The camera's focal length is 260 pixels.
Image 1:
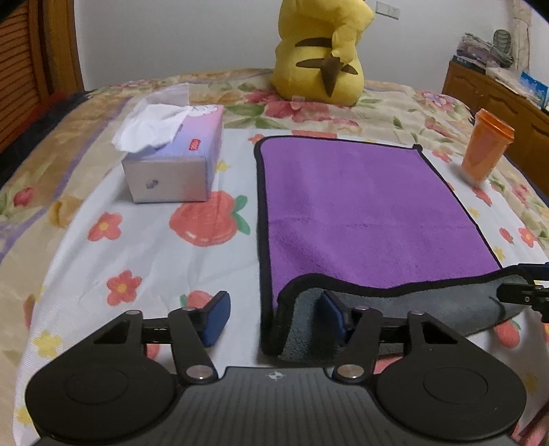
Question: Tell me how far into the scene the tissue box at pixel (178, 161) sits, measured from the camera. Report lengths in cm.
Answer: 22.0cm

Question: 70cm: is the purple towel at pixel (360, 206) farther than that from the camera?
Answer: no

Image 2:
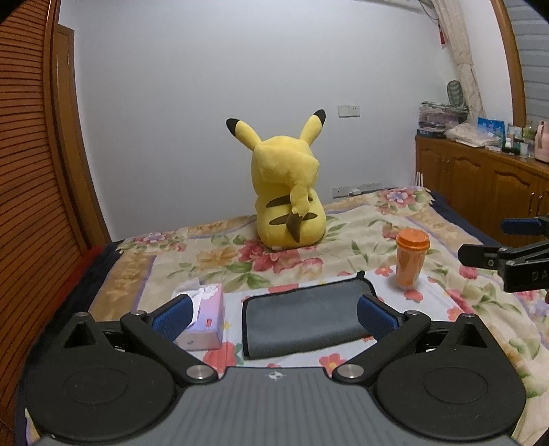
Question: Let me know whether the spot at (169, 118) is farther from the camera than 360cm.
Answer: no

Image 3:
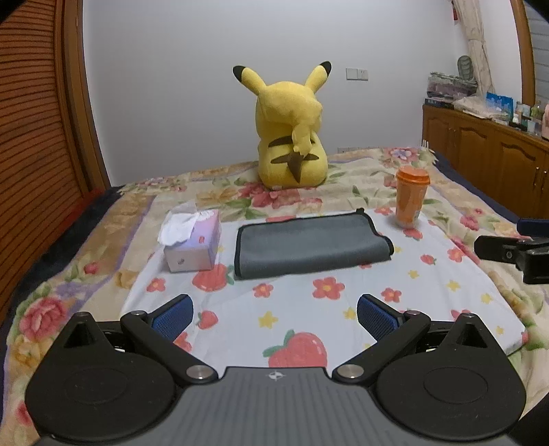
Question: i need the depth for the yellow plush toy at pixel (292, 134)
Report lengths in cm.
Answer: 72.4cm

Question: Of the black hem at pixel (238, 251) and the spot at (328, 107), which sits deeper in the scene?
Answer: the spot at (328, 107)

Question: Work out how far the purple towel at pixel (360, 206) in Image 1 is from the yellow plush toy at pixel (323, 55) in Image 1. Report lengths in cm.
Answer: 42.3cm

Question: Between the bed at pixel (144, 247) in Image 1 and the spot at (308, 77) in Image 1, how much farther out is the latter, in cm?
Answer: 28.3cm

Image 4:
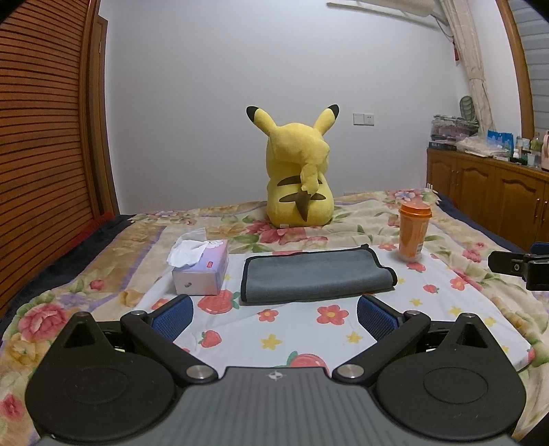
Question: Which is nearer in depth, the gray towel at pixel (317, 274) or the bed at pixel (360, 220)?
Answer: the gray towel

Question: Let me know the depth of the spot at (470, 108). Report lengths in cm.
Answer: 146.2cm

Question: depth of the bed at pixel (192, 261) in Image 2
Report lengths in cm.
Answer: 83.8cm

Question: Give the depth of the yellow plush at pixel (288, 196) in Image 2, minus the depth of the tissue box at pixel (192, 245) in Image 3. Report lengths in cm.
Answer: 33.8cm

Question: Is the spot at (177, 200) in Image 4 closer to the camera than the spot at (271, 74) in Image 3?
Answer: no

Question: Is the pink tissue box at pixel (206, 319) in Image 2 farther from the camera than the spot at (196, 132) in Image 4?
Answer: no

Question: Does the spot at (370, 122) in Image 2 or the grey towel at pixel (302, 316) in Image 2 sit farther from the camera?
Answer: the spot at (370, 122) in Image 2

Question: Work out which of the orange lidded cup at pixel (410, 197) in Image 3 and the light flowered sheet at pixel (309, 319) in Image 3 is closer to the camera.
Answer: the light flowered sheet

